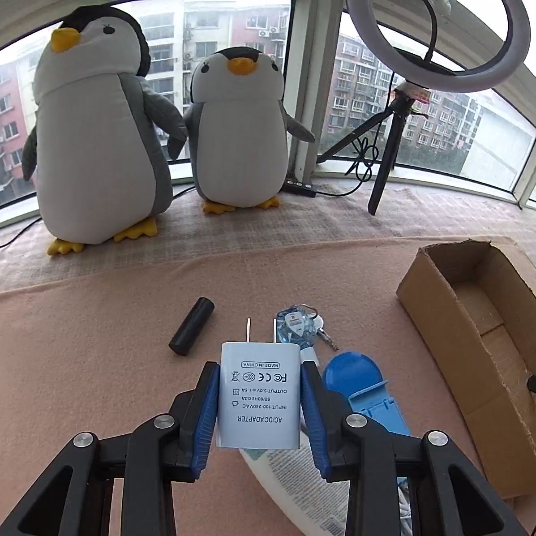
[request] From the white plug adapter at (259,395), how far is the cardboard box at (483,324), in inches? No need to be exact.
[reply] 12in
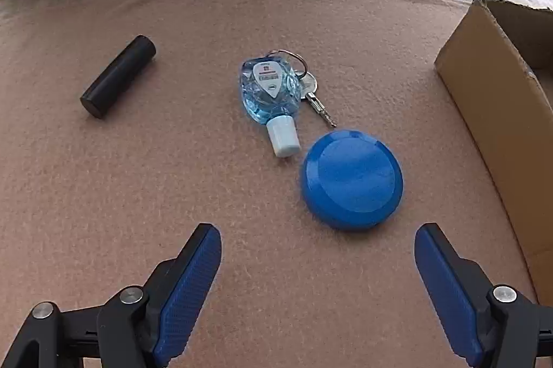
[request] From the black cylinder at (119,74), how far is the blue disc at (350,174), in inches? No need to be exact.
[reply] 5in
